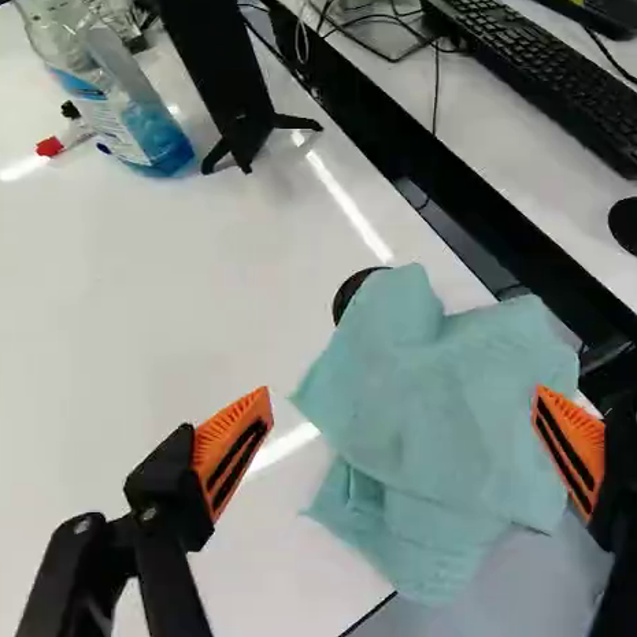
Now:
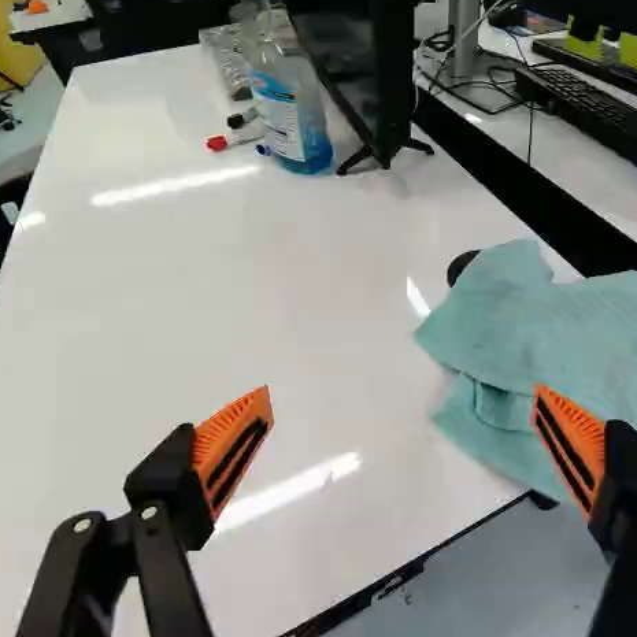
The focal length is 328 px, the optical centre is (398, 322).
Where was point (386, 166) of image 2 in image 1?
[246, 165]
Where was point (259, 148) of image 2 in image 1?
[100, 146]
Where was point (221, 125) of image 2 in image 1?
[54, 117]
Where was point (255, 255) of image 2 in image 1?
[101, 310]
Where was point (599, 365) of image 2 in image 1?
[483, 432]
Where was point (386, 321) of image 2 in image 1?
[261, 384]
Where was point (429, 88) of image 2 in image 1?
[318, 27]
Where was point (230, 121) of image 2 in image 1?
[65, 110]
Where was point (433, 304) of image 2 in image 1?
[314, 354]
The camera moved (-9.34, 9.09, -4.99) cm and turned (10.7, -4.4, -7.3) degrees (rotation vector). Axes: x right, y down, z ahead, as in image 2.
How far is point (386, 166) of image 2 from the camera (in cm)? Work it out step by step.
Match in image 1: (246, 165)
Lens distortion: small
Without the rotation = (246, 165) rotated by (-10.7, 4.4, 7.3) degrees = (300, 224)
Parallax in x = 300 - 386 = -86 px
Pixels from centre = 300 - 398 = -98 px
Depth = (focal length · move right - pixels from centre · move ahead) / parallax = (328 · (-9.34) - (-98) · (-4.99)) / (-86) = (-3063.52 - 489.02) / (-86) = -3552.54 / (-86) = 41.3 cm
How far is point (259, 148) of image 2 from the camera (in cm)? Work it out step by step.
Match in image 1: (100, 146)
Lens distortion: too large to triangulate
Estimated depth ≈ 50.5 cm
